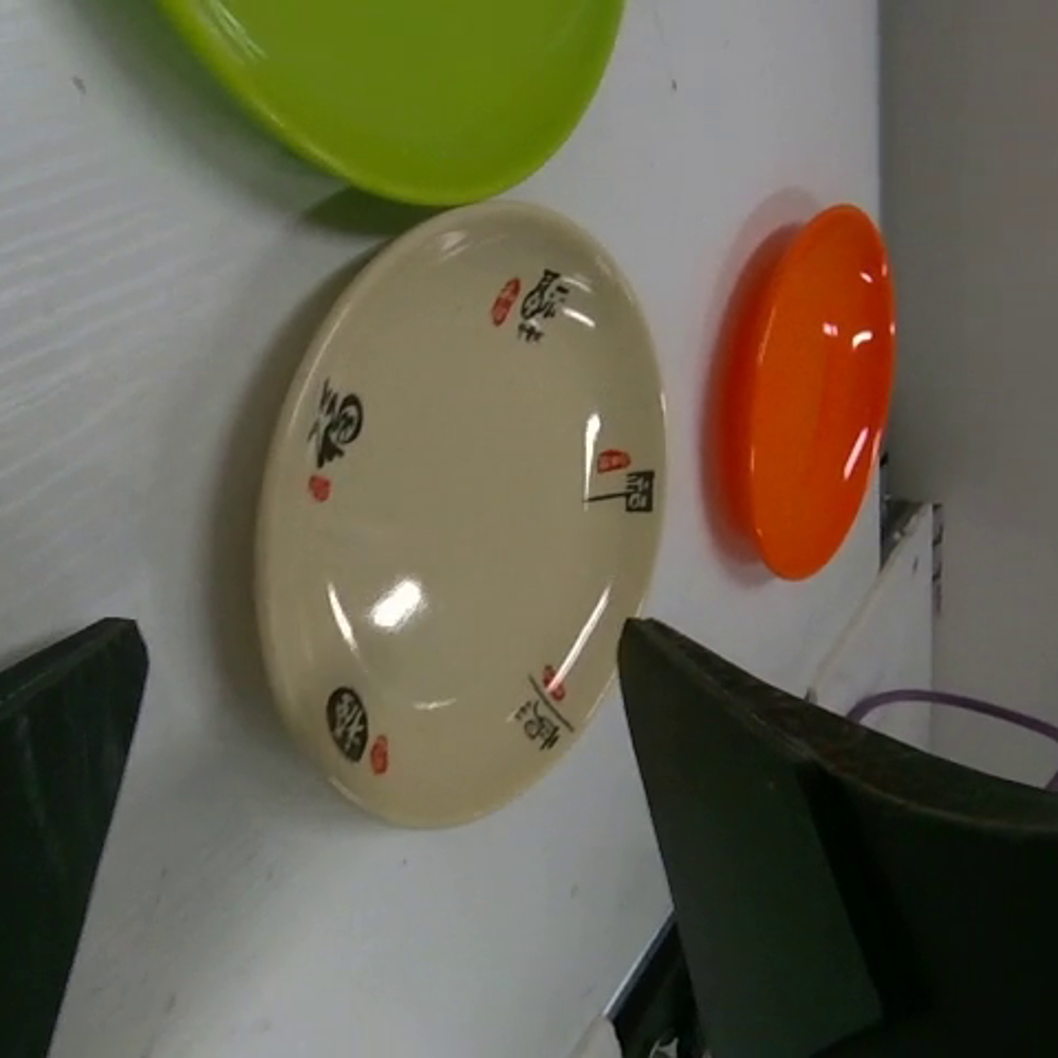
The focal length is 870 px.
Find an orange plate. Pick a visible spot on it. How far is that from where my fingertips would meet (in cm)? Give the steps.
Where the fingertips would meet: at (375, 635), depth ~ 14.9 cm
Orange plate: at (807, 395), depth ~ 35.9 cm
Ahead = object depth - fingertip depth = 35.9 - 14.9 = 21.0 cm
Right of the fingertips ~ 17.3 cm
Down from the fingertips ~ -7.7 cm
Straight-line distance = sqrt(ahead**2 + right**2 + down**2) = sqrt(21.0**2 + 17.3**2 + (-7.7)**2) = 28.3 cm
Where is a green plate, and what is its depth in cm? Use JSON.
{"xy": [430, 100], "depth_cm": 18.1}
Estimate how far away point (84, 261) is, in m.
0.142
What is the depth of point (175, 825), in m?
0.175
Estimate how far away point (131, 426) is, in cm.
15.3
